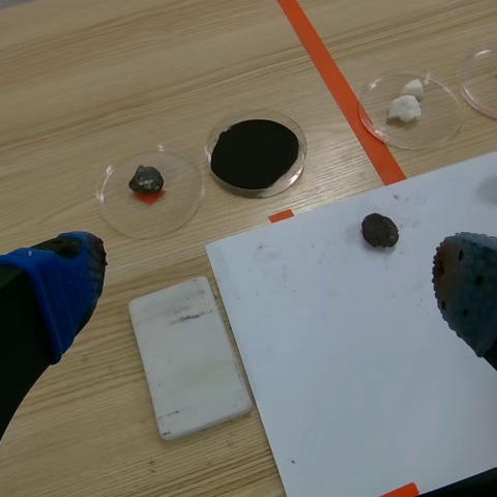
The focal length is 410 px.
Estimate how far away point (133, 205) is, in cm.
35.4
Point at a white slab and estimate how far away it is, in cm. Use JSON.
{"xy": [188, 354], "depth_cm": 28.5}
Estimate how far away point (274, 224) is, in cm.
33.6
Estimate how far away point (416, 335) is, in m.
0.29
